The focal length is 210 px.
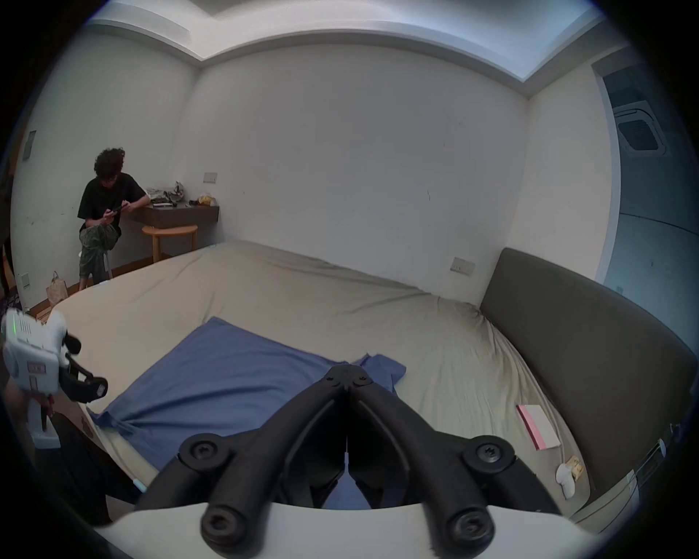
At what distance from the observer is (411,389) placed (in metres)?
0.527

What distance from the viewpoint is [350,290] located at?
110.1 cm

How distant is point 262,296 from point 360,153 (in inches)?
42.83

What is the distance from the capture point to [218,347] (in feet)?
1.611

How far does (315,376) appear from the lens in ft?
1.656

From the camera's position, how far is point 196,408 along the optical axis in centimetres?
30.1

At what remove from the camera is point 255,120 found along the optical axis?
1222mm

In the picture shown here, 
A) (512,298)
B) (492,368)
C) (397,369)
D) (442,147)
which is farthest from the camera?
(442,147)

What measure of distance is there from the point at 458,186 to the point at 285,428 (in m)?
1.504

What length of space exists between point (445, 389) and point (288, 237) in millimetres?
1365

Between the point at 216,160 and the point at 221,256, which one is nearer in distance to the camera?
the point at 221,256

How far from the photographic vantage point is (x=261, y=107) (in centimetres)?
118.2

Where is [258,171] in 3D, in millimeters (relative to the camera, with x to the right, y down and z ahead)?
(-700, -834, 1351)

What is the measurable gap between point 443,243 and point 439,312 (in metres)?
0.495

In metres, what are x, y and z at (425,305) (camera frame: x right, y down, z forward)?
(0.443, 0.150, 1.159)

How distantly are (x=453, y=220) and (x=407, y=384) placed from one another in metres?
1.129

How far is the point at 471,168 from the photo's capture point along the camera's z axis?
1114mm

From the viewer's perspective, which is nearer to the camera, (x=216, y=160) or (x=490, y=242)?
(x=490, y=242)

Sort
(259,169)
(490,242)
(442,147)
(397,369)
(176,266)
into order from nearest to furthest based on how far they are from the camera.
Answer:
(397,369) → (176,266) → (442,147) → (490,242) → (259,169)

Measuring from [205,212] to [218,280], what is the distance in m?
0.940

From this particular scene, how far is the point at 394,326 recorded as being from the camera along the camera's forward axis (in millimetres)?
856

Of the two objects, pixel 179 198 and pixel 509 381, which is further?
pixel 179 198

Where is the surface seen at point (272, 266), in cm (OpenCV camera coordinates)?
(-45.7, -7.9, 116.0)
